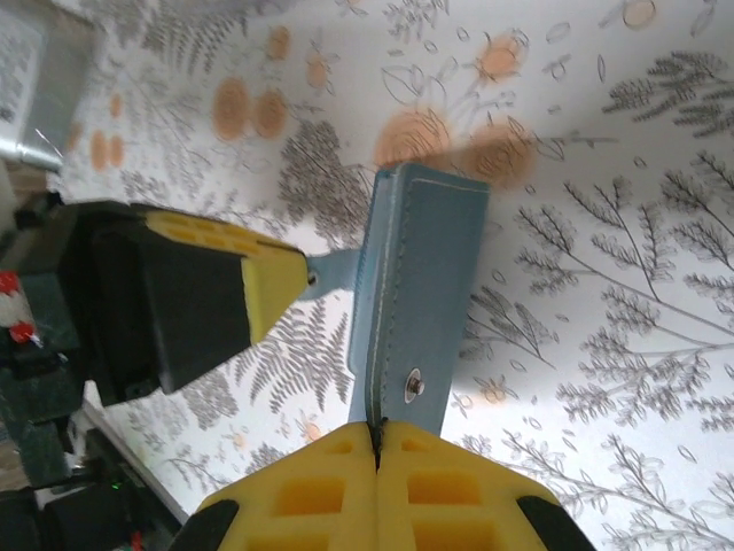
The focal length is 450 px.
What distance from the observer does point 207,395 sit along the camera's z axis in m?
0.33

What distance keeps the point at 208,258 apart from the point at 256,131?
0.498 feet

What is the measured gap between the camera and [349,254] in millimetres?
224

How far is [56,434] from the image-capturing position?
12.3 centimetres

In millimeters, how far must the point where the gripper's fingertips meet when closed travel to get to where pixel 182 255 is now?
90

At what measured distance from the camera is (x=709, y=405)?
0.468ft

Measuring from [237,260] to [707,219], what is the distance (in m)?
0.15

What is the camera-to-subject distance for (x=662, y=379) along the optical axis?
0.493ft

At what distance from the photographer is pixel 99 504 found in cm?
38.9

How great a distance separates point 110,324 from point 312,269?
8.2 cm

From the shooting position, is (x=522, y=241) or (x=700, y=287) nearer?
(x=700, y=287)

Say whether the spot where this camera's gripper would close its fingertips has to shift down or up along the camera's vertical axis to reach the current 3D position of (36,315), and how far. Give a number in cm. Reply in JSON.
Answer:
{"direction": "up", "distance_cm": 2.6}

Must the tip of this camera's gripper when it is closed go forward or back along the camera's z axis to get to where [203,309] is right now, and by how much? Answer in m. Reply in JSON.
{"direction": "forward", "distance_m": 0.060}

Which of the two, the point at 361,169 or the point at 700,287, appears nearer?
the point at 700,287

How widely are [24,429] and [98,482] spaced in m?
0.37

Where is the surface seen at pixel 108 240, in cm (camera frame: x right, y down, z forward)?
(-8.0, -1.1, 13.6)

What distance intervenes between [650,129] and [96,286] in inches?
7.38

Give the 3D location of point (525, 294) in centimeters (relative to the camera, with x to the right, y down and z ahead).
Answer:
(6.2, 0.8, 17.7)

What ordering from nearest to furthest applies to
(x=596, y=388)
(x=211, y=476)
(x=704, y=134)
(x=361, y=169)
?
(x=704, y=134) < (x=596, y=388) < (x=361, y=169) < (x=211, y=476)

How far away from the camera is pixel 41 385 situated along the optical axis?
11.6 centimetres

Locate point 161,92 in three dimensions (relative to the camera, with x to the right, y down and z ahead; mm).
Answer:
(-162, -141, 343)

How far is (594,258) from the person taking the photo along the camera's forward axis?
16.1 centimetres

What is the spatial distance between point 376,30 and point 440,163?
7.5 cm

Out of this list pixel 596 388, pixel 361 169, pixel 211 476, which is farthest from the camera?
pixel 211 476

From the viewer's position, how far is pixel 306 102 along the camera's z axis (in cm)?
24.6

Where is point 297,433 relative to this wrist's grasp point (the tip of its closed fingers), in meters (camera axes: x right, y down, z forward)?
(-0.045, 0.060, 0.178)

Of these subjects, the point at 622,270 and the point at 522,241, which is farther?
the point at 522,241
